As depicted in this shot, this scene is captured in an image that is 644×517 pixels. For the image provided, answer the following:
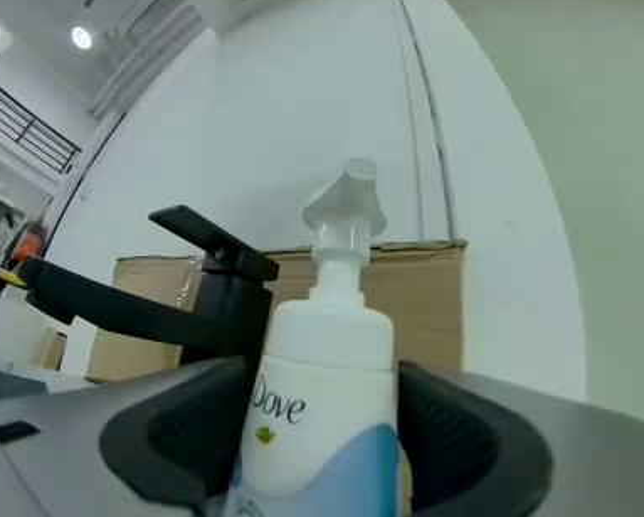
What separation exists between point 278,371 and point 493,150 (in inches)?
10.31

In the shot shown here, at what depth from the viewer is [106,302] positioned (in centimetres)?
8.9

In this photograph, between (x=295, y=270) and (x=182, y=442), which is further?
(x=295, y=270)

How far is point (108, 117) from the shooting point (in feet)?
12.77

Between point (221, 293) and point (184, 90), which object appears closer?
point (221, 293)

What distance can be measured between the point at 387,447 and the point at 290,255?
20.0 cm

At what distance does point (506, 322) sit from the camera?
0.15 m

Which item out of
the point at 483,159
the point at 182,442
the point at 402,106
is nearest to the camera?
the point at 182,442

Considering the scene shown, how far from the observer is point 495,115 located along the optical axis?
0.22m

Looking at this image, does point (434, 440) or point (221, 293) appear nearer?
point (434, 440)

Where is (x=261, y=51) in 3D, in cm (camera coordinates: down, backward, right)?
(-75.3, -75.1, -22.2)

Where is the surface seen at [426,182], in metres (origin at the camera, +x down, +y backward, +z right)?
(-0.078, -0.246, 0.108)

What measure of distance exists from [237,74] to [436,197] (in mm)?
850

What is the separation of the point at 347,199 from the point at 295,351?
0.06 metres

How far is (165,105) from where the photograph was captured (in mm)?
1084

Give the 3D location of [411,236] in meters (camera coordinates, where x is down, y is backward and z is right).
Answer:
(-0.021, -0.237, 0.086)

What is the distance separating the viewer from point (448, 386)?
6.4cm

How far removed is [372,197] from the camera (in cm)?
9.3

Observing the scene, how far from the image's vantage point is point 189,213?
130mm

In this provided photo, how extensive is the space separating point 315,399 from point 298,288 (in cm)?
16.3

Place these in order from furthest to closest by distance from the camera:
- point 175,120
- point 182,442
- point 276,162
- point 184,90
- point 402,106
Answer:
1. point 184,90
2. point 175,120
3. point 276,162
4. point 402,106
5. point 182,442

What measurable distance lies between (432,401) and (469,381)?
1.2cm

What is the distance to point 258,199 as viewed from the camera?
1.224ft
